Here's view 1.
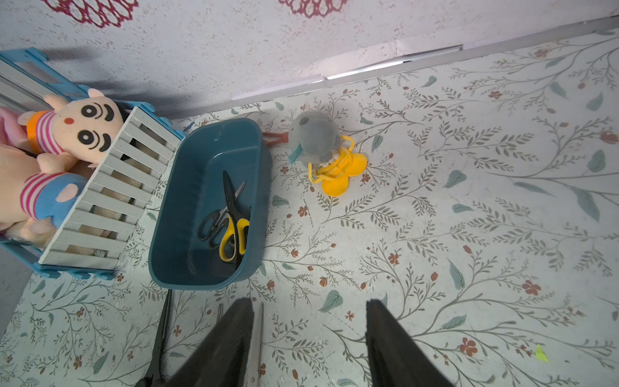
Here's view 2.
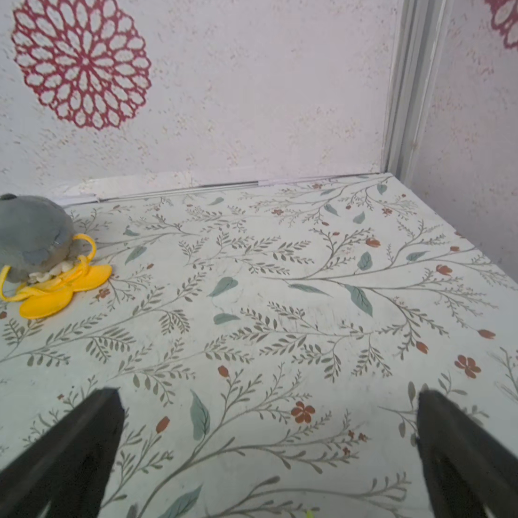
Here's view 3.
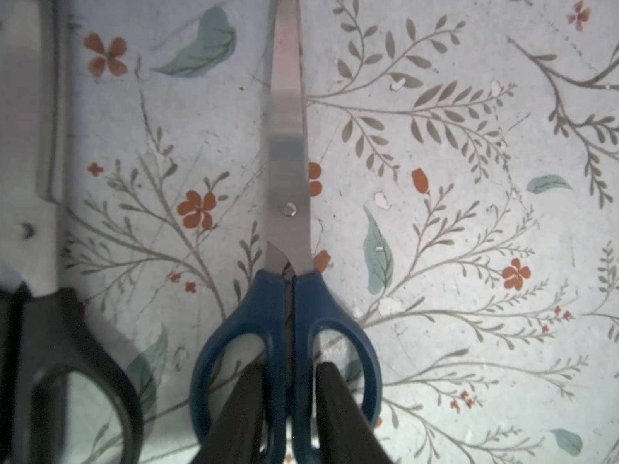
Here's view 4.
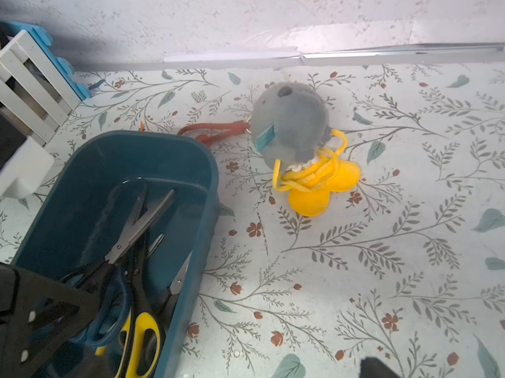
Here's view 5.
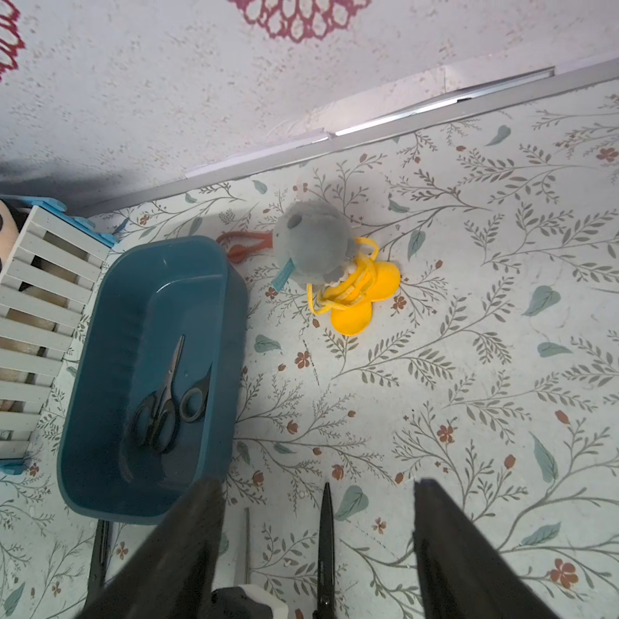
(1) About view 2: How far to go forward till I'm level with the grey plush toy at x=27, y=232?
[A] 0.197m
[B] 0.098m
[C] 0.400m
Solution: [A] 0.197m
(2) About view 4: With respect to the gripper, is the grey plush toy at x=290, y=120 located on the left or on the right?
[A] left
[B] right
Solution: [B] right
